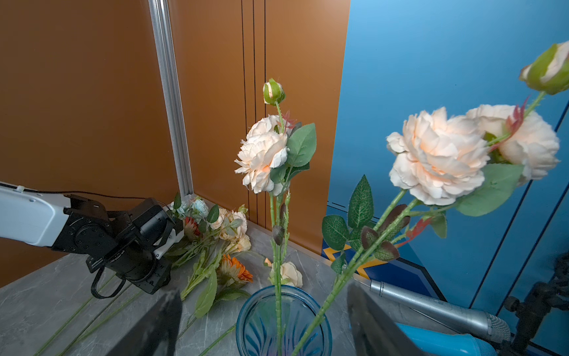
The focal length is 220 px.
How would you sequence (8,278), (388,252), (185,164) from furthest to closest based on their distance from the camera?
1. (185,164)
2. (8,278)
3. (388,252)

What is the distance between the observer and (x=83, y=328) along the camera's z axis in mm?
424

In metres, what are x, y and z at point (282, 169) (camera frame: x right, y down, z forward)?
(-0.004, -0.010, 0.266)

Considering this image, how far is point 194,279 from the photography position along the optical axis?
531mm

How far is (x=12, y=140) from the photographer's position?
1.561 feet

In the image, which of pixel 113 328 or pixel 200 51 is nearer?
pixel 113 328

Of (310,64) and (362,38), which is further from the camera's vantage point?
(310,64)

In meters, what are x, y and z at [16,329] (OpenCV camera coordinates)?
(-0.545, 0.287, 0.410)

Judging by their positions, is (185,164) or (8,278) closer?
(8,278)

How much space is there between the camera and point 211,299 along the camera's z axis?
0.445 m

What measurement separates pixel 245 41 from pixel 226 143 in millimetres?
300

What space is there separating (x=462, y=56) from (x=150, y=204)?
58.4 centimetres

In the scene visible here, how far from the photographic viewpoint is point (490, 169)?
19.3 centimetres

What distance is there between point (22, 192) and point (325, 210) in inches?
23.12

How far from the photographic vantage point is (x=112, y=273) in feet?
1.777

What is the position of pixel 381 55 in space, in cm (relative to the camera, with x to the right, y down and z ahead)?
(18.1, -21.9, 43.6)

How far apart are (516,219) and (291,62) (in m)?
0.511

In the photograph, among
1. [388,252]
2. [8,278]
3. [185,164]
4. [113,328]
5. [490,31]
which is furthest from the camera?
[185,164]

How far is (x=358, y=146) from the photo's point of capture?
1.707 ft

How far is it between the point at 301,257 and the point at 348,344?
225mm

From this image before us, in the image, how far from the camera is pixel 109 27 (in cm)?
58.2

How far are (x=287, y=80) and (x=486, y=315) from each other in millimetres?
616

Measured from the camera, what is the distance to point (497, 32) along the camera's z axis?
0.354 m
